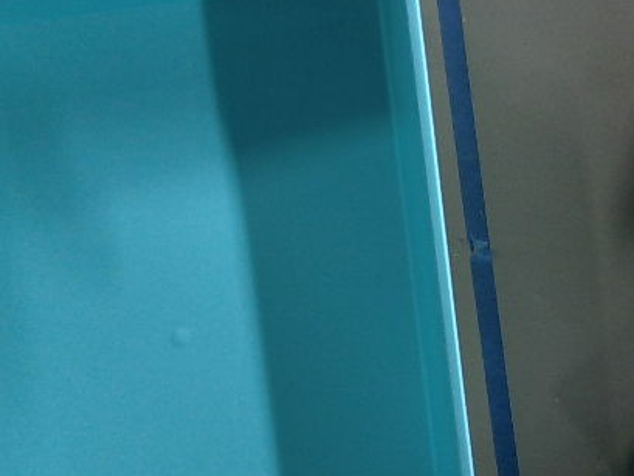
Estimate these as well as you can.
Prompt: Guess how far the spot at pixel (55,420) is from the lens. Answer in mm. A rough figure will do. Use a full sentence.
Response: The camera sees the spot at pixel (55,420) at a depth of 351 millimetres.

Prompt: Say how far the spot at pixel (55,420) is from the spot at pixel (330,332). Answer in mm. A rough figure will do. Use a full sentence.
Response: The 3D distance between the spot at pixel (55,420) and the spot at pixel (330,332) comes to 138 millimetres.

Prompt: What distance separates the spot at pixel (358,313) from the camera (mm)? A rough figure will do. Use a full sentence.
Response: Measured from the camera, the spot at pixel (358,313) is 332 millimetres away.

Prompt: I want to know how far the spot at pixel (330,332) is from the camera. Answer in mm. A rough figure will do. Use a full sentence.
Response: Measured from the camera, the spot at pixel (330,332) is 334 millimetres away.

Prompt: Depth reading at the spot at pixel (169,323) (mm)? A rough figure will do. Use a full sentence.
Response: The spot at pixel (169,323) has a depth from the camera of 341 millimetres.

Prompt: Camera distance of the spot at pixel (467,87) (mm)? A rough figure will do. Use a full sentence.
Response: Measured from the camera, the spot at pixel (467,87) is 319 millimetres away.

